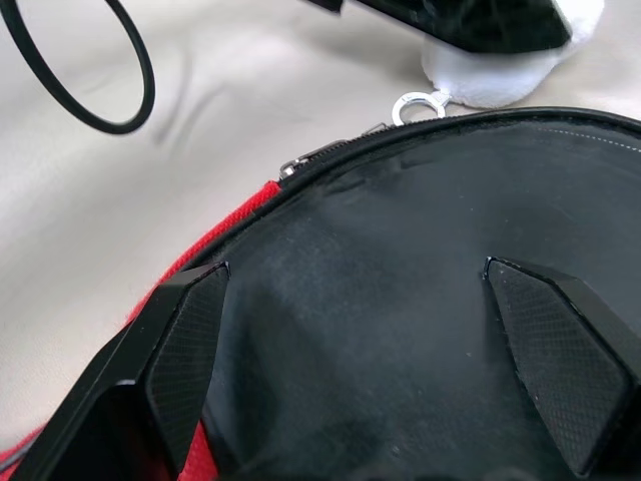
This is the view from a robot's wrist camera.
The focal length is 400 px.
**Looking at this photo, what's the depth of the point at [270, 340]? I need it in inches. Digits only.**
4.0

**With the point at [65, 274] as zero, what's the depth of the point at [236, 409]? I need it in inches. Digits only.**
-2.1

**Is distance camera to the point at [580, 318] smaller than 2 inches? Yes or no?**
No

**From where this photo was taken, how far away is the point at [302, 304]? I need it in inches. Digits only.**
4.1

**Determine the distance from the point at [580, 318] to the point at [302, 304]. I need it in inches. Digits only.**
2.4

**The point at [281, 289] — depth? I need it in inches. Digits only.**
4.2

